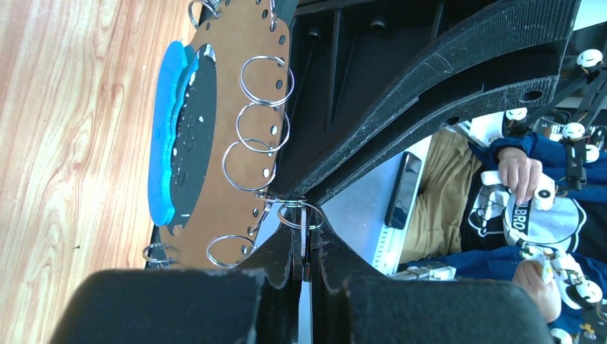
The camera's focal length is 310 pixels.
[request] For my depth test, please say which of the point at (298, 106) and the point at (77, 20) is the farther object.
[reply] point at (77, 20)
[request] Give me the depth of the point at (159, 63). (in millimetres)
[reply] 290
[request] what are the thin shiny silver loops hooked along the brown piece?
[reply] They're metal rings, like split keyrings.
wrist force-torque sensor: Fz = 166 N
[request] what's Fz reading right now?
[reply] Fz is reading 166 N.
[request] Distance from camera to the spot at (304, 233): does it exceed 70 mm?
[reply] yes
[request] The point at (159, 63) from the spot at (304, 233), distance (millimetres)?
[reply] 263
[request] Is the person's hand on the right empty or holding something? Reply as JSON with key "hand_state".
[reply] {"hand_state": "holding something"}
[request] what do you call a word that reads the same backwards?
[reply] A palindrome
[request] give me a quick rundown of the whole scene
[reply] A black gripper is up close to a brown board with metal rings hung along its edge, next to a wood-grain surface. On the right, a person in a dark printed top and tan trousers is sitting with a hand on a white and black device. A dark phone-like object lies near them.
